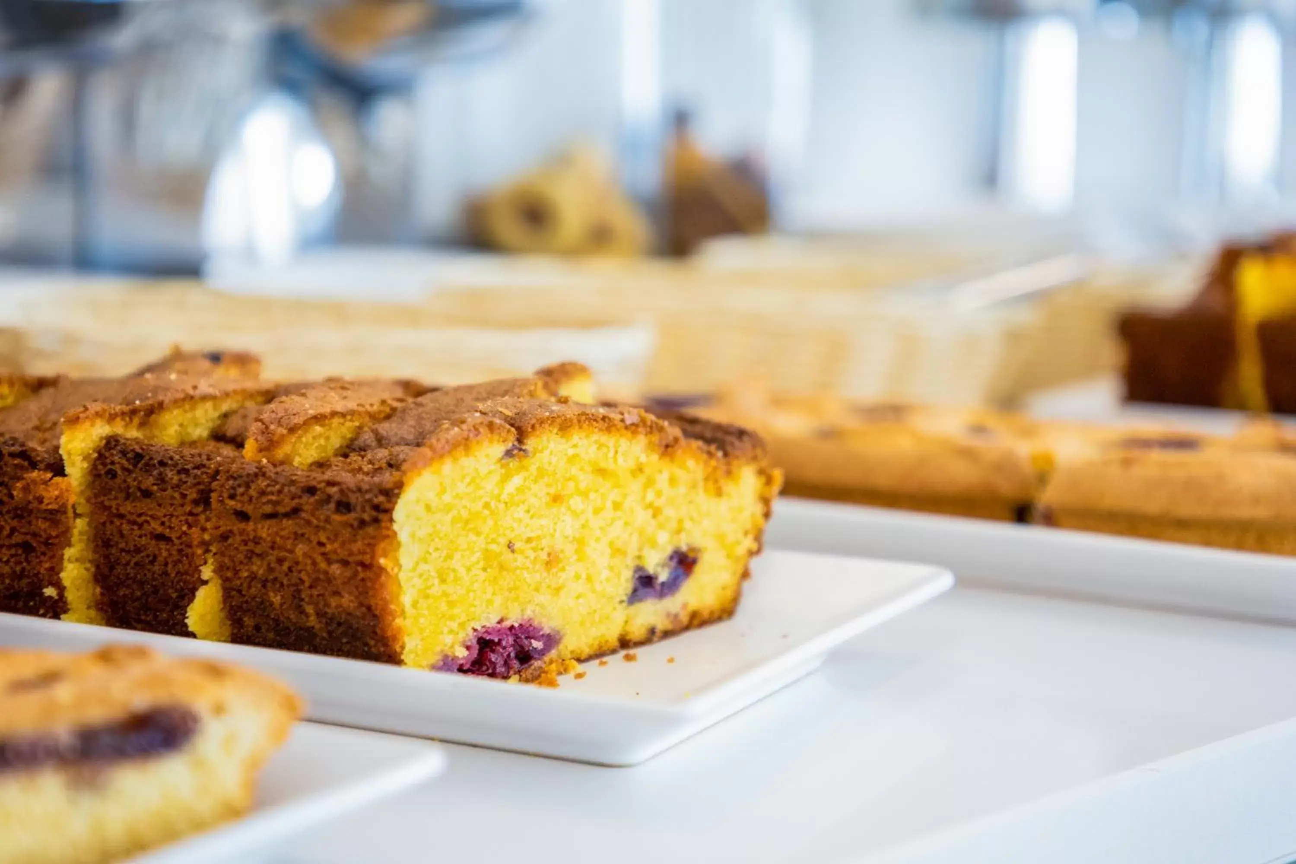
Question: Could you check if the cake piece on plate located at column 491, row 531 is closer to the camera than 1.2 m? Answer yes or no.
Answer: Yes

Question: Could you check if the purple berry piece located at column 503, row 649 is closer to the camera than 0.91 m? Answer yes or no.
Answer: Yes

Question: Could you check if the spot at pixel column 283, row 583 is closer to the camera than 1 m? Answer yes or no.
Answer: Yes

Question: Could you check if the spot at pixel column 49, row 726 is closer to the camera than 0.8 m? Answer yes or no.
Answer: Yes

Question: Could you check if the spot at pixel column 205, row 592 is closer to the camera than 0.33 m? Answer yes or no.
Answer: No

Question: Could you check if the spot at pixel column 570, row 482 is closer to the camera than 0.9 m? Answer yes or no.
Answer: Yes

